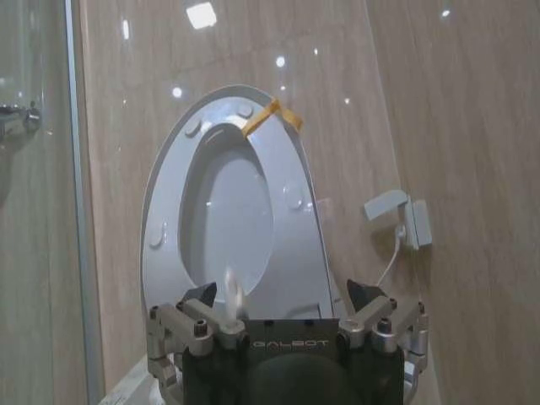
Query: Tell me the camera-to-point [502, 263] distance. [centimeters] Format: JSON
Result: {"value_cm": 44.4}
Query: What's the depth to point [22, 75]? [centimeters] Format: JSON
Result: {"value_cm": 101.6}
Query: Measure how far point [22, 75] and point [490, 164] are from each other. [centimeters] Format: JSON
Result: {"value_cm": 145.4}
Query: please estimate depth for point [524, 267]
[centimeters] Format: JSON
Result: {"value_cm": 40.0}
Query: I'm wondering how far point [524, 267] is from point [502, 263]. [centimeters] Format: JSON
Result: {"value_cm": 4.5}
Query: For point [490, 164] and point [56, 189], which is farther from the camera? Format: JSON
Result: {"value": "point [56, 189]"}
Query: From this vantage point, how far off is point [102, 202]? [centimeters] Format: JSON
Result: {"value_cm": 95.4}
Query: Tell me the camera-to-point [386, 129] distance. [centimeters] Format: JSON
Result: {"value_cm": 84.2}
